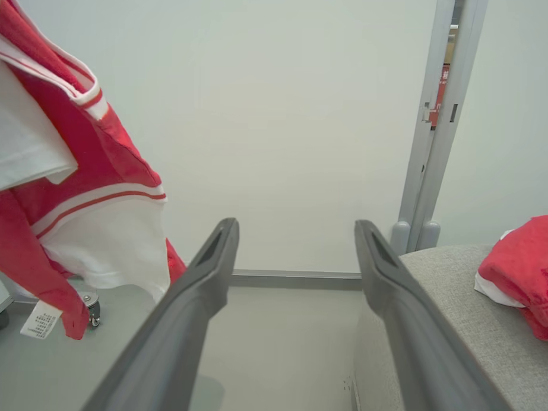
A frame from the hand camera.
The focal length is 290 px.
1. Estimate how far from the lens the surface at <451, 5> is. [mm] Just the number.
480
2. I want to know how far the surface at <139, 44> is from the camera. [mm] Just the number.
569
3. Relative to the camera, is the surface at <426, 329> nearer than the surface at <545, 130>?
Yep
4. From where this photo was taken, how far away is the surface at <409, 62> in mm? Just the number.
529
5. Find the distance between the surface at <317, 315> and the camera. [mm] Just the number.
726
